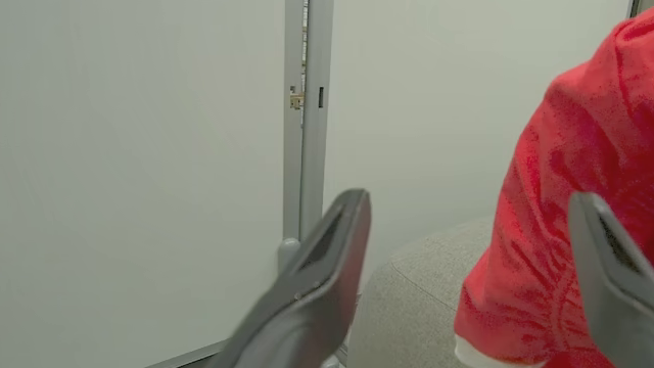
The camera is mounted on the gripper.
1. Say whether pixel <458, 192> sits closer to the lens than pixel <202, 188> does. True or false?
False
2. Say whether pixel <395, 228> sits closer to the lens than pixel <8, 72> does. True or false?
False
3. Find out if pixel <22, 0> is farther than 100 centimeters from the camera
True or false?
False
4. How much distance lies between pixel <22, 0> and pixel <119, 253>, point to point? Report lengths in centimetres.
33.1 centimeters
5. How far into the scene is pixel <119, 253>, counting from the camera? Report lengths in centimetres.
77.1 centimeters
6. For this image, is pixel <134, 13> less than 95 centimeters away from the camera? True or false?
True
